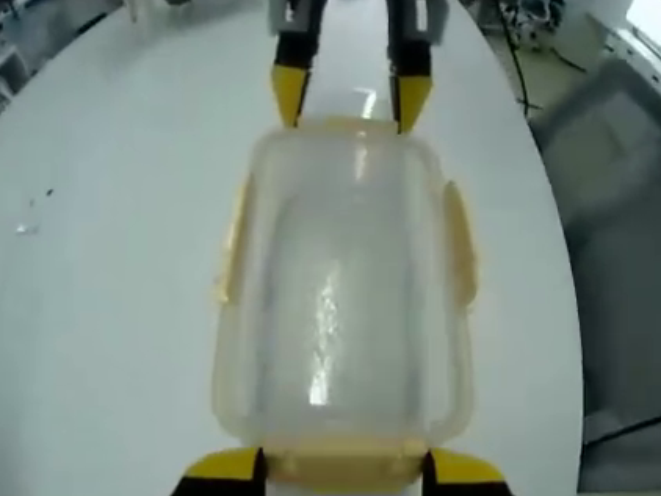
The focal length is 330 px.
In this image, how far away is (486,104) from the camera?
1.257 feet

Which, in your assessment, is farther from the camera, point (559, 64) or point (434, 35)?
point (559, 64)

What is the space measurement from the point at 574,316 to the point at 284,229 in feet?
0.842

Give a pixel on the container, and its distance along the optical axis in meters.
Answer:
(343, 293), 0.187 meters

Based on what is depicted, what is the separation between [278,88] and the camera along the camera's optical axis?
18.1 centimetres

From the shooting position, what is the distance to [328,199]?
216 millimetres

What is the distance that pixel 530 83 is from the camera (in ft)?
6.338

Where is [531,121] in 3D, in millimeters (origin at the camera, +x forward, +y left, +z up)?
(384, -280, 193)

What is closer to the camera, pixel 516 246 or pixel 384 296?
pixel 384 296

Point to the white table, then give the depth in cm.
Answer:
[85,301], 23.5 cm

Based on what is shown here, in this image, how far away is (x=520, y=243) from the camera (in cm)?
26.8

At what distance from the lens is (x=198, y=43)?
0.482m

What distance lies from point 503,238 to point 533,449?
0.183m

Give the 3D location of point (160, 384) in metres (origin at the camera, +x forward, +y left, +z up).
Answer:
(0.203, 0.126, -0.094)

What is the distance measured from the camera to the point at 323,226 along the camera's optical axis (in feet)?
0.684

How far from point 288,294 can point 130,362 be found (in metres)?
0.145

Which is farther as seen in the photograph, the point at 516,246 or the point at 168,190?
the point at 168,190

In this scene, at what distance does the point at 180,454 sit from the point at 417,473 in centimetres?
16.8

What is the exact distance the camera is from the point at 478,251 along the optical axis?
0.860 ft
